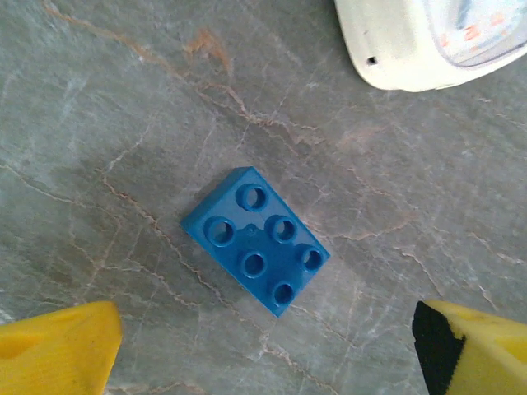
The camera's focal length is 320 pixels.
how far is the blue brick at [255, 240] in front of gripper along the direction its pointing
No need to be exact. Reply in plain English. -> The along-axis distance from the fingertips to the blue brick at [255, 240] works out to 26 millimetres.
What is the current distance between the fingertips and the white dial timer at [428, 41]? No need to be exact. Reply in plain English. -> The white dial timer at [428, 41] is located 107 millimetres from the end effector's fingertips.
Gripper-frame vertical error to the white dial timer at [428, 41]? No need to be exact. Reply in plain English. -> In the gripper's frame, the vertical correction needed to align with the white dial timer at [428, 41] is 72 millimetres up.
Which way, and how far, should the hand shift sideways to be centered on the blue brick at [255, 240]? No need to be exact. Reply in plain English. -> The left-right offset of the blue brick at [255, 240] with respect to the end effector is 3 millimetres left.
